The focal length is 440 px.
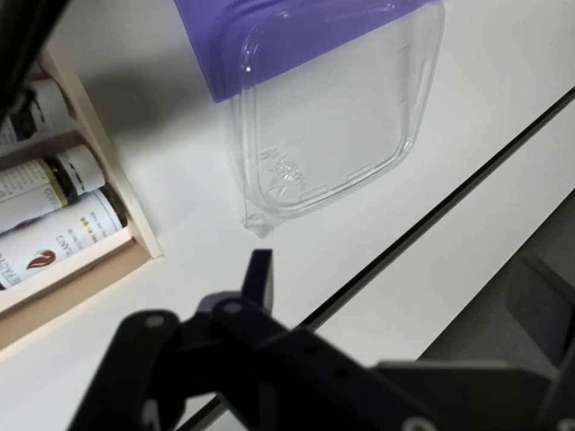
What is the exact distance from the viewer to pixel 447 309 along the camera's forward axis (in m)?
0.51

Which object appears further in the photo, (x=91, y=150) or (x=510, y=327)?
(x=510, y=327)

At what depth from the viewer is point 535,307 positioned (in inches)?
5.39

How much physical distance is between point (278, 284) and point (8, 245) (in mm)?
182

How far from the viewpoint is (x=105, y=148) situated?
0.688 ft

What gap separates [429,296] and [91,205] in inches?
14.77

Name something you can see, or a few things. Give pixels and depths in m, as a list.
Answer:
- dark groove [440, 209]: 0.459 m
- lid [338, 120]: 0.325 m

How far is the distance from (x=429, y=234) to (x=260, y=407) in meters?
0.38

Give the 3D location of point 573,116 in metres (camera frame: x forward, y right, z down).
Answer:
(0.580, 0.390, -0.135)

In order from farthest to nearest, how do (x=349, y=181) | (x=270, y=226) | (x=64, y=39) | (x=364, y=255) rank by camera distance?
(x=364, y=255) → (x=349, y=181) → (x=270, y=226) → (x=64, y=39)

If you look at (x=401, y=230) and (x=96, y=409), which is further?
(x=401, y=230)

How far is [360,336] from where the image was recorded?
0.42 metres

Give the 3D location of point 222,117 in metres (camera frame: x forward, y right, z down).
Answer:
(0.268, -0.039, -0.059)

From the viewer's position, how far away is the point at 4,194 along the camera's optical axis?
19.3 cm

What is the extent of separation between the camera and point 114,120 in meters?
0.23

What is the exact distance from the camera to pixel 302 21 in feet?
0.93

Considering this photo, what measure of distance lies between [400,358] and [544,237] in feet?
1.01

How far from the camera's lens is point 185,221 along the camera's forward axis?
27.2 centimetres
